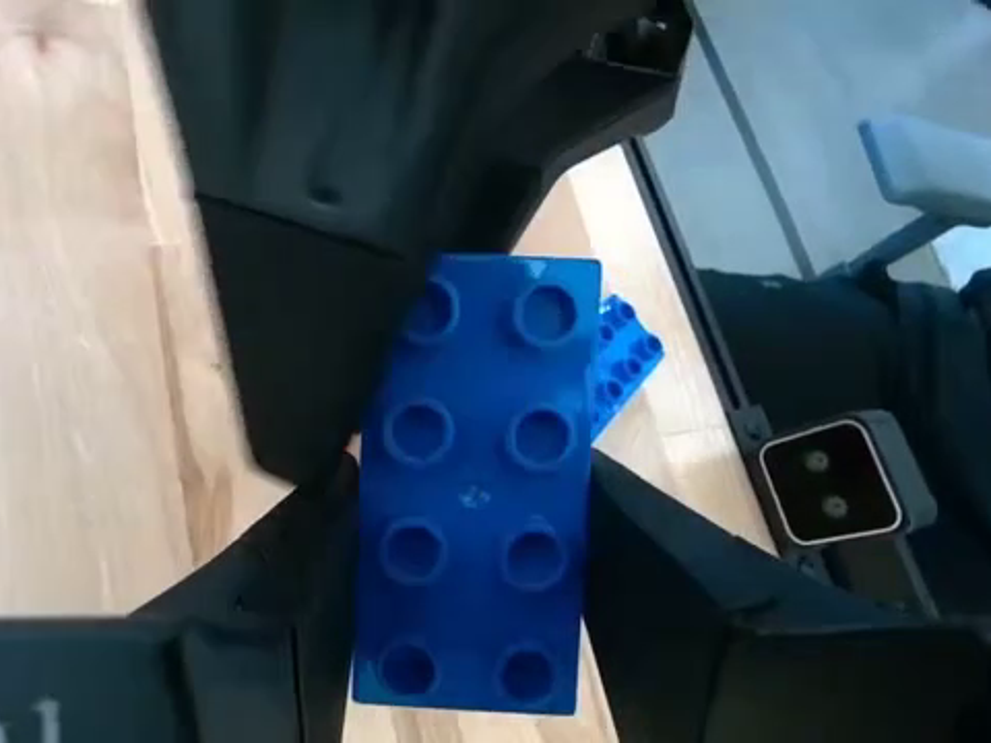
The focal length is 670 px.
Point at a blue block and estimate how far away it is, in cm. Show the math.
Pixel: (477, 420)
Edges: (362, 476), (585, 488)
Span in the image = sqrt((585 - 362)^2 + (488 - 476)^2) = 223 px
True span: about 3.0 cm
Distance from the camera = focal length * true span / span in the image = 670 * 3.0 / 223 = 9.0 cm
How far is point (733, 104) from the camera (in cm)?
214.2
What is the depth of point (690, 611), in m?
0.064
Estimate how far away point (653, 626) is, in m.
0.072
